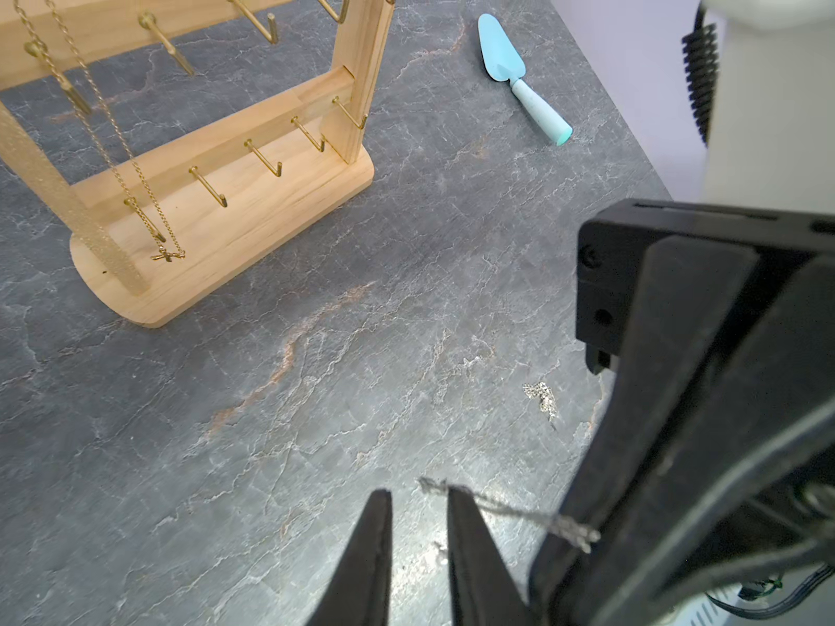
Estimate how far the jewelry display stand at 237,203 sits to the left or right of the gripper tips. In millimetres, please. Leave out the unit. Use signs: + is left.
=> +150
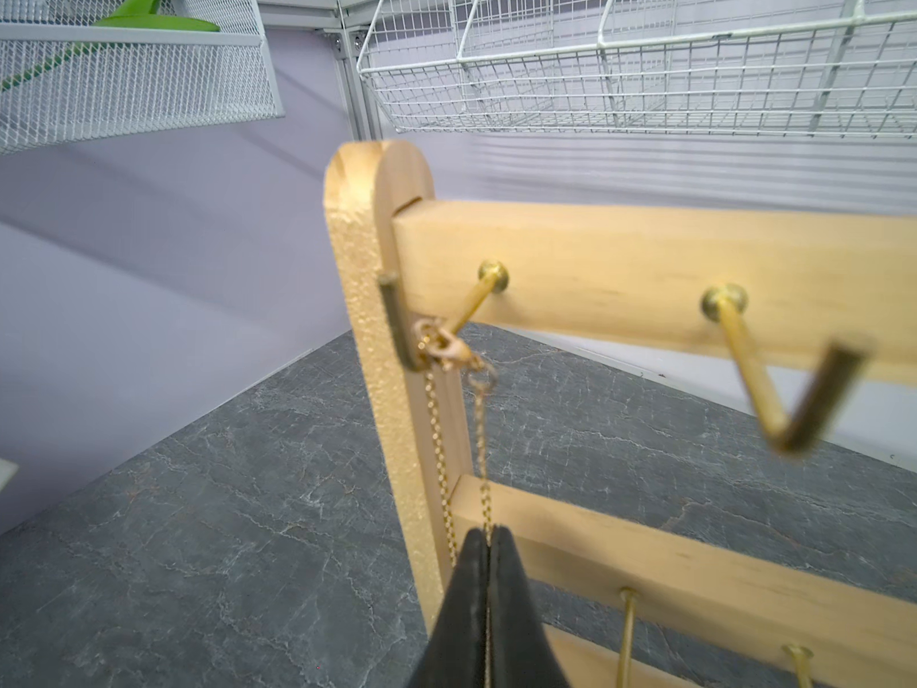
Estimate how far the gold hook at 627,593 sits to the left or right of the gripper tips. In millimetres, please. Leave out the unit. Positive means left.
=> -41
